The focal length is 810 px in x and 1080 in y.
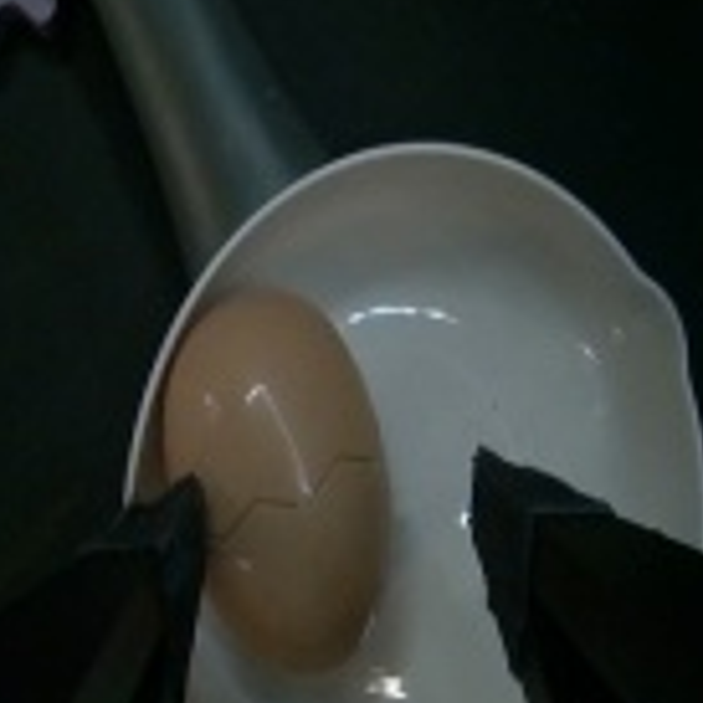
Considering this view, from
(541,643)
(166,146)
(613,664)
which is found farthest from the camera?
(166,146)

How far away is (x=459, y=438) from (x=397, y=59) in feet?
0.221

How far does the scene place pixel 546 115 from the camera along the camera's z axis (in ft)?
0.639

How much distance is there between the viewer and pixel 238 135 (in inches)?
6.32

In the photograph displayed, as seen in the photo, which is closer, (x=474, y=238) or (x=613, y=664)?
(x=613, y=664)

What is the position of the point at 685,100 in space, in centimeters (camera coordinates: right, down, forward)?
(7.9, -4.5, 19.9)

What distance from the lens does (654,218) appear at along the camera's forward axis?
0.197 meters

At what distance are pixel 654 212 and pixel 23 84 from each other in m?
0.149

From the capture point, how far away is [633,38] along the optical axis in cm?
19.8

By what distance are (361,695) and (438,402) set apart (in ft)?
0.169

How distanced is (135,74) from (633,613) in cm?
11.6

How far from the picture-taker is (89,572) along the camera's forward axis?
0.104 meters

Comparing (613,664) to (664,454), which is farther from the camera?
(664,454)

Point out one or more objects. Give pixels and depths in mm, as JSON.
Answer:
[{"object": "white ladle", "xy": [541, 346], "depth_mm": 179}, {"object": "egg", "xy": [284, 474], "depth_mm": 142}]

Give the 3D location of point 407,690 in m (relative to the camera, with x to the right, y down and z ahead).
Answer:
(0.013, 0.057, 0.179)

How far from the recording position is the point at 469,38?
0.193 meters

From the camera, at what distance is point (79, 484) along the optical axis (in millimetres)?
178

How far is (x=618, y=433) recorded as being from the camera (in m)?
0.175
